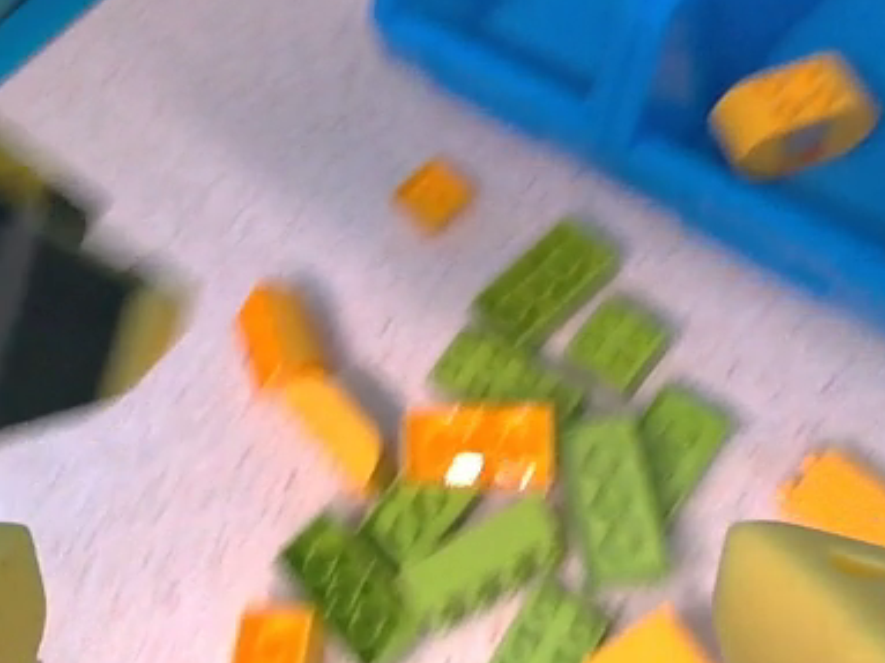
To place a caption next to the lime green brick located at (615,520) outside the gap between the lime green brick located at (615,520) and the gripper, should it sit to the right or left of the lime green brick located at (615,520)?
Answer: right
Would a block dropped immediately to the image-right of the lime green brick located at (615,520) crowd the space between the lime green brick located at (615,520) and the orange brick located at (460,447)?
Answer: no
Trimming the image from the bottom edge upward, which of the lime green lego located at (569,266) or the orange brick located at (460,447) stays visible longer?
Answer: the lime green lego
